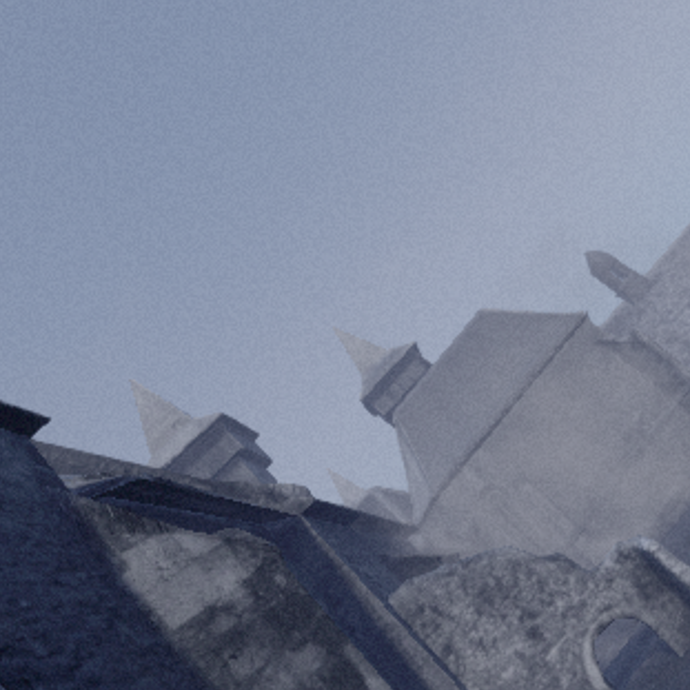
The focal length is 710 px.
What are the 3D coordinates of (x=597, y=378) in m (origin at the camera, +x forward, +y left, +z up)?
(29.37, -10.92, -1.33)

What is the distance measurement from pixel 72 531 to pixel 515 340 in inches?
1075

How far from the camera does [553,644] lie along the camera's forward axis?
13658mm

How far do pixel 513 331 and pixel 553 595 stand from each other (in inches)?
785

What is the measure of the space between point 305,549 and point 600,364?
18.9 m

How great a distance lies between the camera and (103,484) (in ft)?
29.7

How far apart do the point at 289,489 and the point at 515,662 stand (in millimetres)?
5398

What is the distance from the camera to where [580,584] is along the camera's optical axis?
13694 mm

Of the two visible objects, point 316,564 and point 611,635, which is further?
point 611,635

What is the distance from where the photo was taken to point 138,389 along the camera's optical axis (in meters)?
32.8

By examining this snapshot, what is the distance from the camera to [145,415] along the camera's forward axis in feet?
105

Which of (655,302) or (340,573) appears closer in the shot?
(340,573)

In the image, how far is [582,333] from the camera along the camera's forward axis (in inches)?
1175

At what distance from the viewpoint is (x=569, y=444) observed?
29.5 meters

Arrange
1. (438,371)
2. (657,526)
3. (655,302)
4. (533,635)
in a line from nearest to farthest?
(533,635) → (657,526) → (438,371) → (655,302)

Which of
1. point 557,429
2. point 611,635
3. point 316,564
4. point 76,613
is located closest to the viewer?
point 76,613

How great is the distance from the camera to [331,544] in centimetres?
1511

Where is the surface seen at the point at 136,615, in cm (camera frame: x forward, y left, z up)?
(661, 162, -215)

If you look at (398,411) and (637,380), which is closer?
(637,380)

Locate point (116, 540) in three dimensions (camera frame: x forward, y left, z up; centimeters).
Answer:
(714, 195, -167)

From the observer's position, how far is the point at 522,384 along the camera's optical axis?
99.7 feet

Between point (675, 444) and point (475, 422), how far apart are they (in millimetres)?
8400

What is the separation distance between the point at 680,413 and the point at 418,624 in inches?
720
